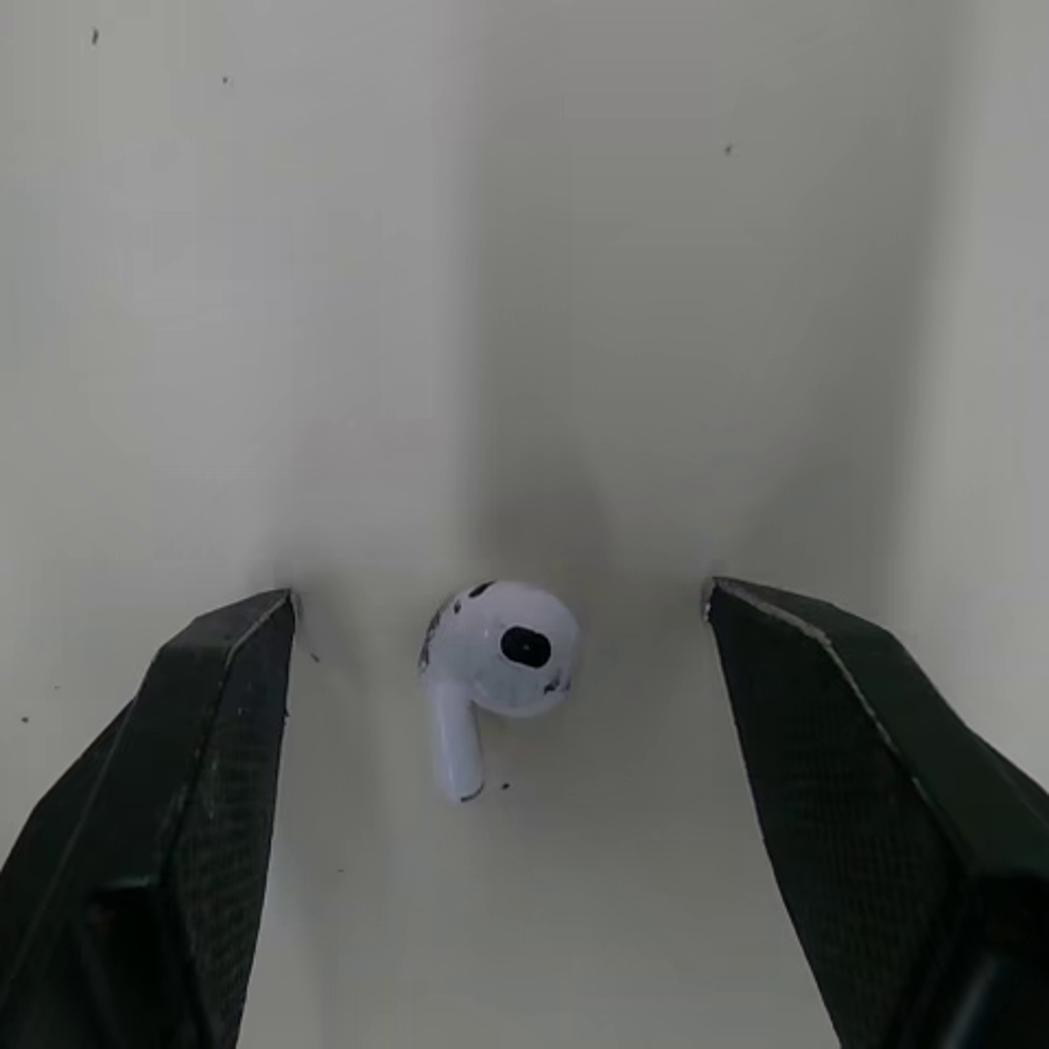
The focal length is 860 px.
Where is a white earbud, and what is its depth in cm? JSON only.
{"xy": [503, 639], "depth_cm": 10.0}
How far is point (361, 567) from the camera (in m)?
0.10
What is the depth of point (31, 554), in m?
0.10
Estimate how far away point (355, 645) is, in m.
0.10
